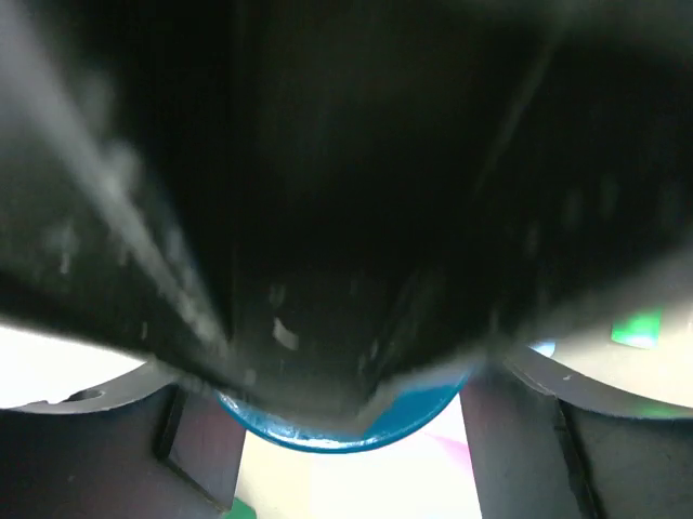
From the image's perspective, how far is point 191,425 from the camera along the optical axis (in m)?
0.088

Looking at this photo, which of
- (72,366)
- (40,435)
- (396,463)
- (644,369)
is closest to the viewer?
(40,435)

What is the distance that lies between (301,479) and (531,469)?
0.467 meters

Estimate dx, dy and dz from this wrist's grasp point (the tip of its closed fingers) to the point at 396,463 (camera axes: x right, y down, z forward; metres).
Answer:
(0.042, 0.176, 0.255)

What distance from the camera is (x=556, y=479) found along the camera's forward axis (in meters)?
0.068

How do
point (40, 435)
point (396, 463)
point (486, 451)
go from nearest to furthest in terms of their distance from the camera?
point (40, 435) → point (486, 451) → point (396, 463)

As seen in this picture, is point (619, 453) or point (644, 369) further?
point (644, 369)

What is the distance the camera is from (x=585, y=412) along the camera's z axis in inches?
2.37

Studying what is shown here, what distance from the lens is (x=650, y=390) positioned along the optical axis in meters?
0.287

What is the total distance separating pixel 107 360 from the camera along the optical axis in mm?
496

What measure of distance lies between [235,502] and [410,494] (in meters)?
0.265

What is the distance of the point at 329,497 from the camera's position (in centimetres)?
45.7

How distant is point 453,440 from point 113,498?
353mm

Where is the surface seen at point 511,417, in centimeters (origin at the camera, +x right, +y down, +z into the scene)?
(3.3, 3.3, 8.8)

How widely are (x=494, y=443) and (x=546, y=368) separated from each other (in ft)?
0.079

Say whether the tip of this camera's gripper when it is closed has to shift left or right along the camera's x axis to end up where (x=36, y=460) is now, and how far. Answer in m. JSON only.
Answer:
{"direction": "left", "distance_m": 0.040}

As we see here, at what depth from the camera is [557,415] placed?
67 mm

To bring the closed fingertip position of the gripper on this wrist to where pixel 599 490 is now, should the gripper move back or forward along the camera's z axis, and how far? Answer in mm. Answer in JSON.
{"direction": "back", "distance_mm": 89}

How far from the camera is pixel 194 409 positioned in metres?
0.090

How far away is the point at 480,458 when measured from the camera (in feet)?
0.366

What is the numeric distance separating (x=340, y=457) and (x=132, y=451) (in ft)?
1.388

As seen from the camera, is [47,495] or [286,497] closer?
[47,495]

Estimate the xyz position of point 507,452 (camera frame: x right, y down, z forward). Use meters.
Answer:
(0.033, 0.041, 0.090)

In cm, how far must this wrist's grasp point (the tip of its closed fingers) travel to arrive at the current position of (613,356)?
24.5

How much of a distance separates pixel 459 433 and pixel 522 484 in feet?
1.016

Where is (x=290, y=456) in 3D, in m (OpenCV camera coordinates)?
(-0.072, 0.231, 0.494)

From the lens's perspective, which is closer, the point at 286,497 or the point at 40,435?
the point at 40,435
